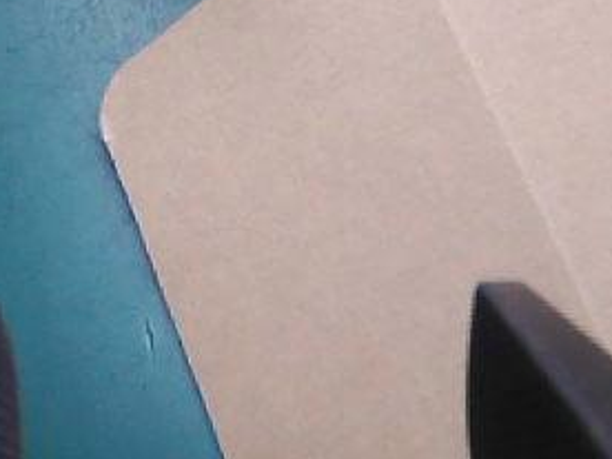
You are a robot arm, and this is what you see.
> how far away is the surface at <497, 194> from the camera in this shot
In centimeters, please. A rough figure will do. Format: JSON
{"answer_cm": 30}
> how far away is the surface at <76, 267> from the camera in this shot
In centimeters, please. A rough figure will do. Format: JSON
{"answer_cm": 29}
> how far away is the surface at <191, 355> from the camera in this shot
In centimeters, please. A rough figure will do. Format: JSON
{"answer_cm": 28}
